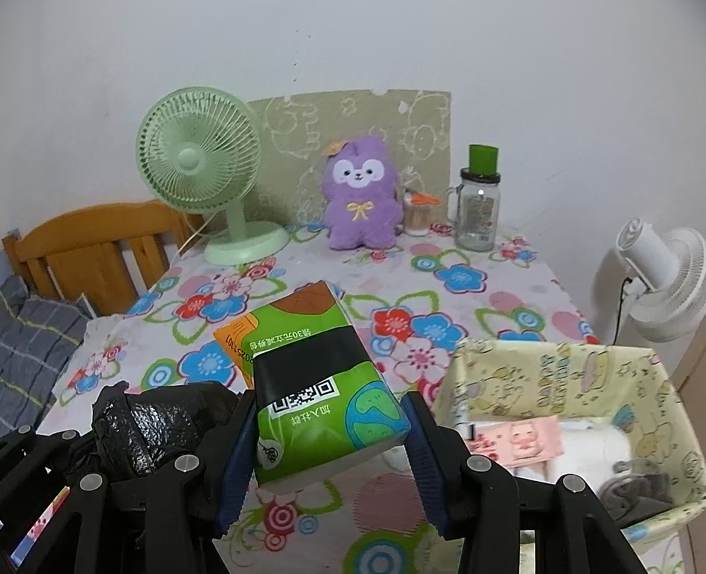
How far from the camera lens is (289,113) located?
59.9cm

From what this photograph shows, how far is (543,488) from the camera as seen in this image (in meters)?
0.066

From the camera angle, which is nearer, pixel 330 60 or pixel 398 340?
pixel 398 340

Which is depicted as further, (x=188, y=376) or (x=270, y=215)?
(x=270, y=215)

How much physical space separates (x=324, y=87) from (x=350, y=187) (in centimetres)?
22.3

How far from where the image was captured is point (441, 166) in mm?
636

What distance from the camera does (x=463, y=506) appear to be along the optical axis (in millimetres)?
64

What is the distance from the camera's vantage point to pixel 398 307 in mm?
436

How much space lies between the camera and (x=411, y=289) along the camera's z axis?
47.2 centimetres

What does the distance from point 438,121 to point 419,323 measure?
1.395 feet

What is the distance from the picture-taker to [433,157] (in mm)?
628

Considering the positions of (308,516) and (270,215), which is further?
(270,215)

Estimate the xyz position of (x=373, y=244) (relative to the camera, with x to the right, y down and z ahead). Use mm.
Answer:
(36, -74, 580)

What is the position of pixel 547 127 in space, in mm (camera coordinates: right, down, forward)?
(412, -342, 556)

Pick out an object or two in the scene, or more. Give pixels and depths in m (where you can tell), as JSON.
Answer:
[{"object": "black bag", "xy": [157, 426], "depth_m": 0.092}, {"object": "white fan", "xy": [659, 280]}, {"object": "yellow patterned basket", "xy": [578, 367], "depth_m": 0.215}]

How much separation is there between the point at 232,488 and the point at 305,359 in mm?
50

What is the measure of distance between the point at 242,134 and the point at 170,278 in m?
0.292

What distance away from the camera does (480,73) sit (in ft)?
1.716
